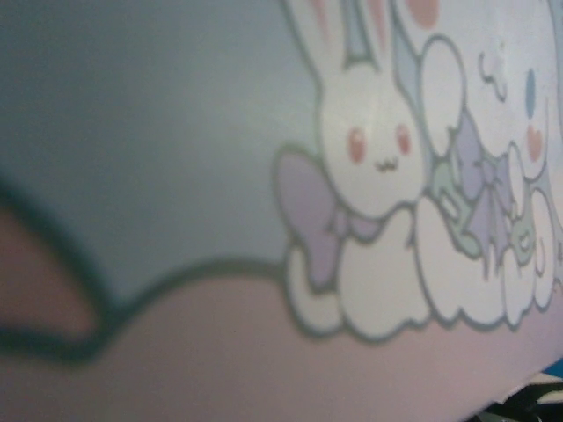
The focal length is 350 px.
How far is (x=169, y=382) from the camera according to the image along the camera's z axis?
0.033 metres

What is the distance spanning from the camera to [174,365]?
0.110 feet
